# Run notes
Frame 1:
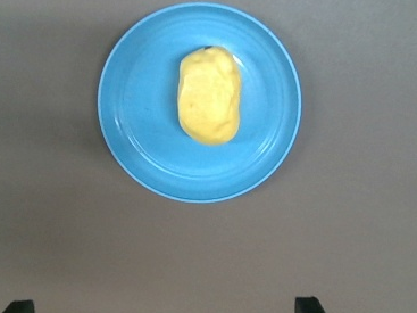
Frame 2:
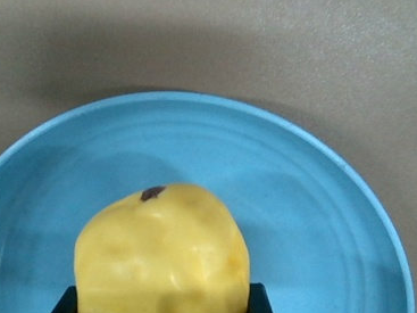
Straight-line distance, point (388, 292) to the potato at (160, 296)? 4 inches
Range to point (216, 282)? 5 inches
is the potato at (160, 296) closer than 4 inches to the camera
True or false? false
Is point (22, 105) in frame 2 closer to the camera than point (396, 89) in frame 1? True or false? true
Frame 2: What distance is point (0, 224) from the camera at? 7 inches
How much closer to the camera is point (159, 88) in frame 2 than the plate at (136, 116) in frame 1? 10 inches
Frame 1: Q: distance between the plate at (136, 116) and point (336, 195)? 9 inches
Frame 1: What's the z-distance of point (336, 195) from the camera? 19 inches
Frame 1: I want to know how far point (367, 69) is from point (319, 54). 2 inches
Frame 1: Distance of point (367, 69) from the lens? 17 inches
